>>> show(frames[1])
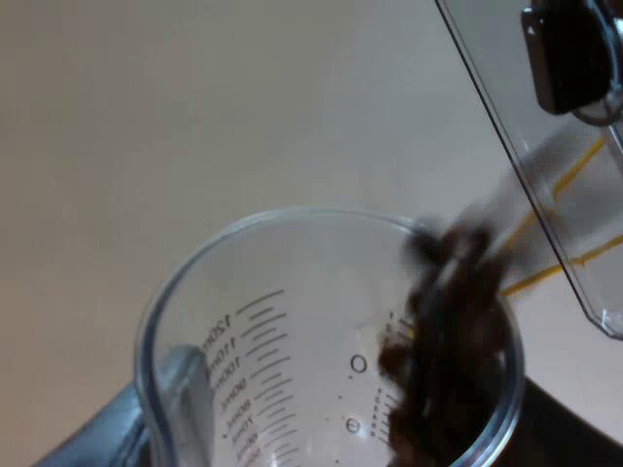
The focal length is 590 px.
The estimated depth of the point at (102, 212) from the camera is 63.8 cm.
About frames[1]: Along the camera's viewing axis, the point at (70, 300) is 61.6 cm out.
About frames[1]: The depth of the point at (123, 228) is 63.7 cm.
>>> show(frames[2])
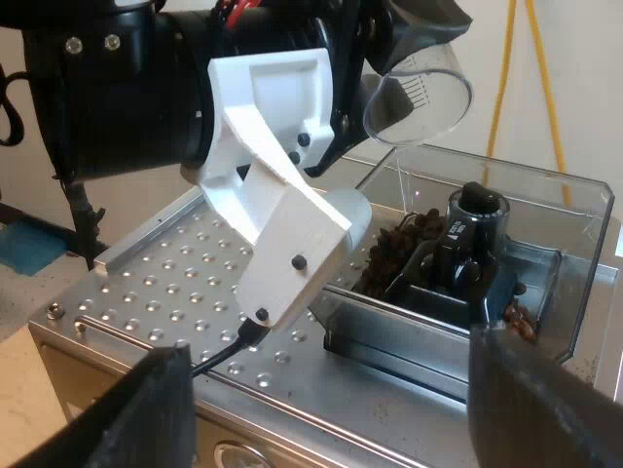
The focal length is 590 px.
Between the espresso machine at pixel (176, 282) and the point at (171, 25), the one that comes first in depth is the point at (171, 25).
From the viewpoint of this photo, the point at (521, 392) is 9.3 cm away.
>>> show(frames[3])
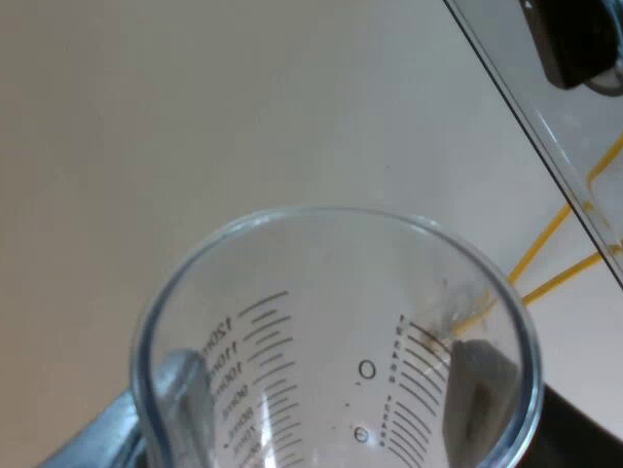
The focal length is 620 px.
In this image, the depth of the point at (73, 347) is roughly 67.7 cm.
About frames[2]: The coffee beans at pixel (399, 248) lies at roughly 36.8 cm from the camera.
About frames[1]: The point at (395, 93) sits 71.0 cm from the camera.
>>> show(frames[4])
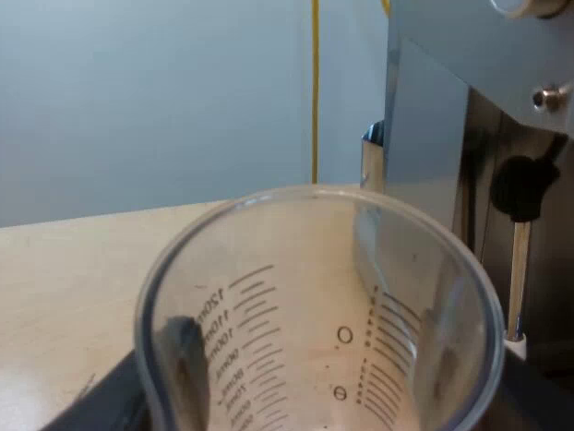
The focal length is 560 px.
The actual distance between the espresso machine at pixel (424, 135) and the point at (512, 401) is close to 24.7 cm.
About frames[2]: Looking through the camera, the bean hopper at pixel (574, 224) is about 36.4 cm away.
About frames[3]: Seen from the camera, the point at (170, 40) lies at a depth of 65.2 cm.
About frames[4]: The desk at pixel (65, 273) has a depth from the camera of 51.7 cm.
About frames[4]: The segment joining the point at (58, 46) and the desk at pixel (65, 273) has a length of 56.9 cm.
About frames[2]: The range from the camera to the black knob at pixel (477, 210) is 34.4 cm.
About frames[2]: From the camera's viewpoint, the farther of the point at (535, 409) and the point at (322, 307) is the point at (322, 307).
